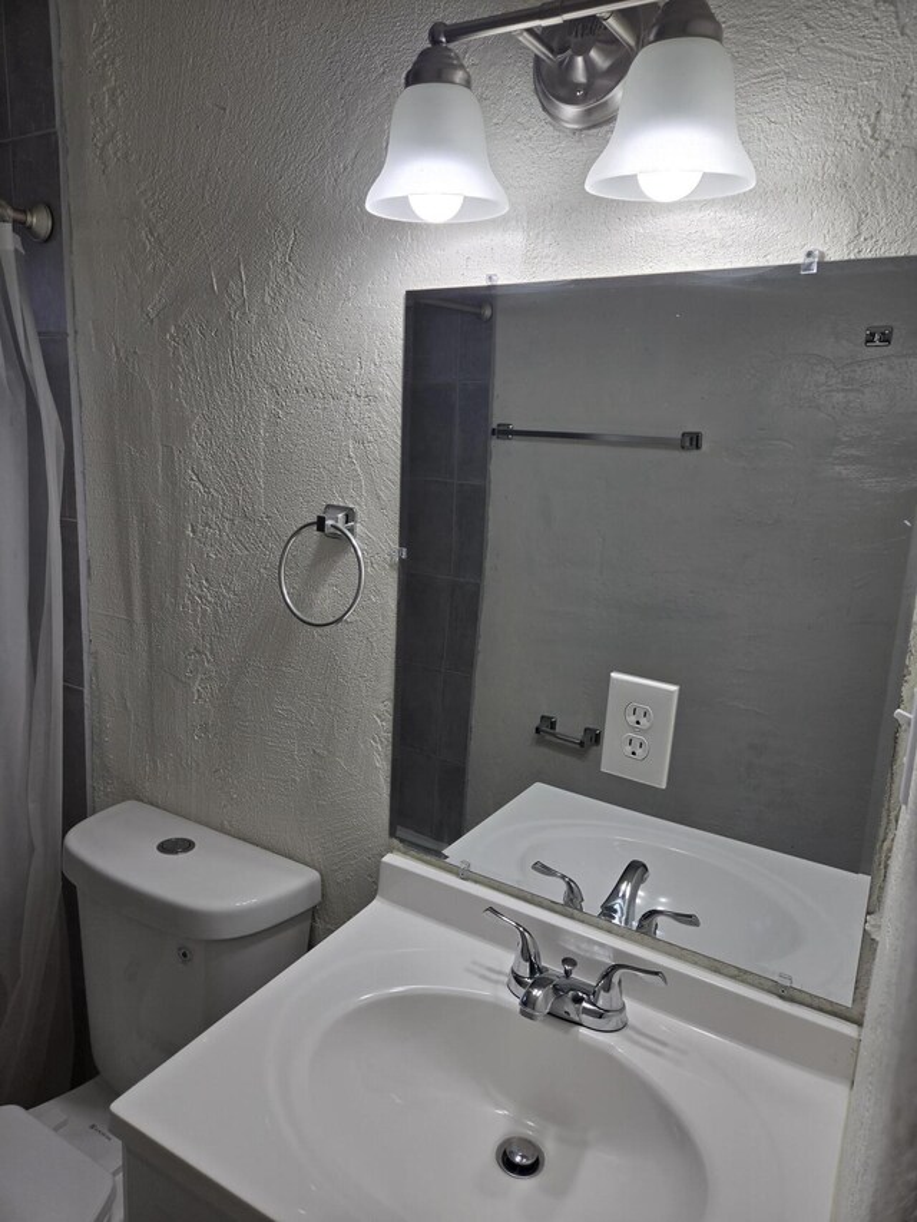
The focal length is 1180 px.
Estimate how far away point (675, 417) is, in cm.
126.5
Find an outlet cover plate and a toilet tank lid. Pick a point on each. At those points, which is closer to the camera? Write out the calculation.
Outlet cover plate: pixel (651, 732), depth ≈ 132.3 cm
Toilet tank lid: pixel (186, 876), depth ≈ 156.8 cm
Depths: 132.3 < 156.8
Answer: outlet cover plate
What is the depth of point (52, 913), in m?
1.847
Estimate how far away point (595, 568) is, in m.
1.335
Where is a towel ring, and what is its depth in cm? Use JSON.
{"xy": [335, 530], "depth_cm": 148.1}
